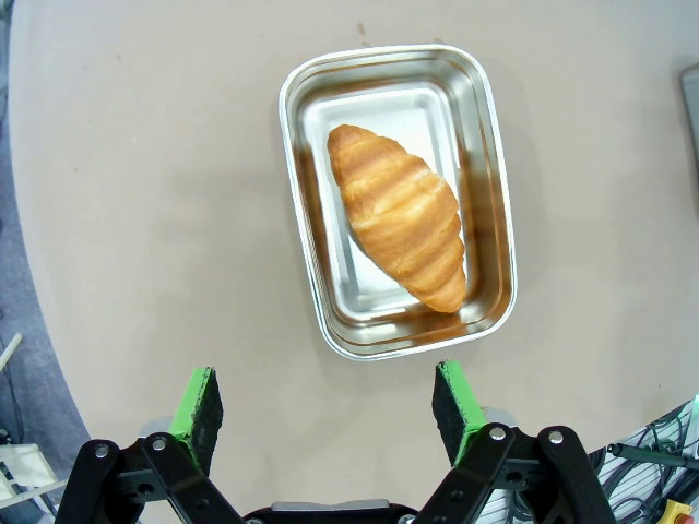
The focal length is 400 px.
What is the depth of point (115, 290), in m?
0.285
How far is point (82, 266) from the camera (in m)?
0.280
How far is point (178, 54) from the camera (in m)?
0.253
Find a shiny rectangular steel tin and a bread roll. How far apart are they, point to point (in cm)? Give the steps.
Shiny rectangular steel tin: pixel (423, 97), depth ≈ 26.7 cm
Bread roll: pixel (401, 206), depth ≈ 25.0 cm
Offset across the image ≈ 8.8 cm
Depth offset = 26.7 − 25.0 = 1.7 cm
Straight-line distance = √(offset across the image² + depth offset²) = √(8.8² + 1.7²) = 9.0 cm
